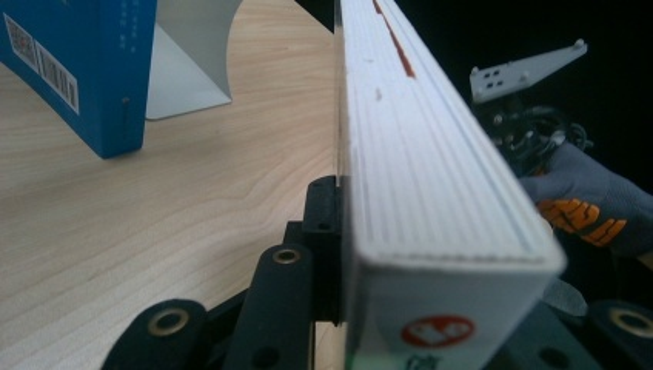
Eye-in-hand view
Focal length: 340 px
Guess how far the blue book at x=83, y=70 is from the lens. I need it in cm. Looks like 18.2 cm.
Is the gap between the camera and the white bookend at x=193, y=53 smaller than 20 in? yes
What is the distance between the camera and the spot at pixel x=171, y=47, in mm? The camera is 327 mm from the spot at pixel x=171, y=47.
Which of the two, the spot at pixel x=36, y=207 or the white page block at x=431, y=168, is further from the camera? I think the spot at pixel x=36, y=207.
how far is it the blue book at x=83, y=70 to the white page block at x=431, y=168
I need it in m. Looks like 0.208 m.
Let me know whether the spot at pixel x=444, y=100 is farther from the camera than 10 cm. no
